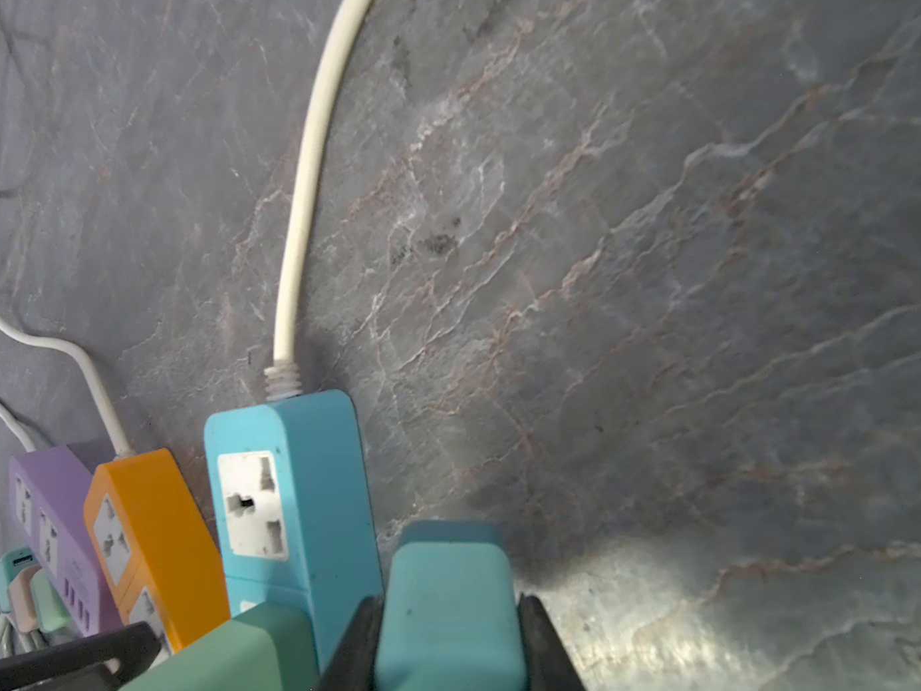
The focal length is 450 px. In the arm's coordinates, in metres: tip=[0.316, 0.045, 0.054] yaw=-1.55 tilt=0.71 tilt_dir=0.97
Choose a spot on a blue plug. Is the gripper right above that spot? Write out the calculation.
Blue plug: at (281, 450)
Where the gripper would land: (526, 542)
Offset right in the picture ≈ -0.069 m
Offset up in the picture ≈ 0.022 m
Picture right, in the arm's axes = (cos(yaw), sin(yaw)) = (cos(-1.55), sin(-1.55)) = (0.021, -1.000)
Picture up, in the arm's axes = (-sin(yaw), cos(yaw)) = (1.000, 0.021)
Move = offset right * picture right + offset up * picture up = -0.069 * (0.021, -1.000) + 0.022 * (1.000, 0.021) = (0.021, 0.069) m
Goal = tip + move = (0.316, 0.045) + (0.021, 0.069) = (0.337, 0.114) m
Distance to move = sqrt(0.021^2 + 0.069^2) = 0.072 m
Lined up (within 0.02 m)? 0.072 >= 0.02, so no
